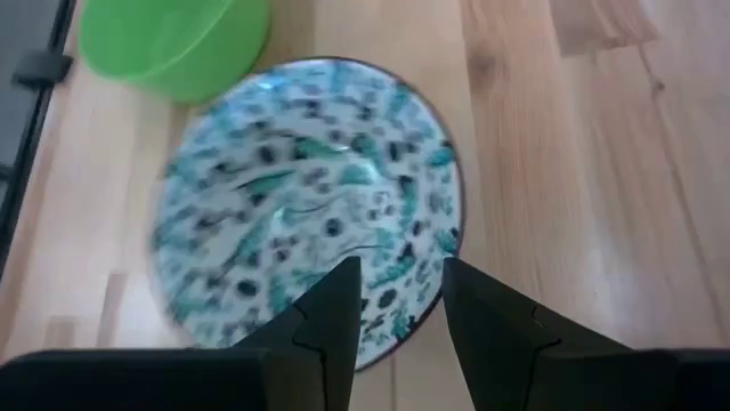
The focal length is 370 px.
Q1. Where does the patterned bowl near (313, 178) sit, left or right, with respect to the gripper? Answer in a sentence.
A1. From the hand's current position, the patterned bowl near (313, 178) is to the left.

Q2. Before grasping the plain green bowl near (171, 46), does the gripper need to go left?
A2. Yes

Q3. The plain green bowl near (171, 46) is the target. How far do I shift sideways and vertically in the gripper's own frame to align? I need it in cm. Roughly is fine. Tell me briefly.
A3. You'd move 15 cm to the left and 7 cm up.

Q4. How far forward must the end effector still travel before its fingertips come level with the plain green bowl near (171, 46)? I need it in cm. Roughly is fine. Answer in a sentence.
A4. The fingertips would come level with the plain green bowl near (171, 46) after a forward move of 19 cm.

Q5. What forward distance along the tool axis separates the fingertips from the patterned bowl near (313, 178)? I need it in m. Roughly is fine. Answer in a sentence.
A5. Projected onto the approach axis, the distance from the fingertips to the patterned bowl near (313, 178) comes to 0.07 m.

